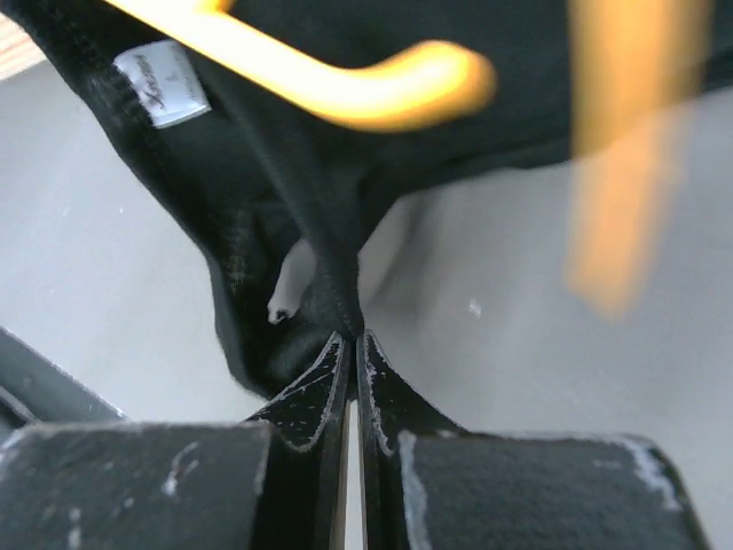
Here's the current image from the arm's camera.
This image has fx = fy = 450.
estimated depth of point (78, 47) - 4.6 in
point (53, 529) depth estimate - 1.2 in
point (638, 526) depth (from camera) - 1.2 in
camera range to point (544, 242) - 7.3 in
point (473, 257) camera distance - 7.6 in
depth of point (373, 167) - 7.4 in
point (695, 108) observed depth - 7.1 in
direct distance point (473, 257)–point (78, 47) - 6.0 in
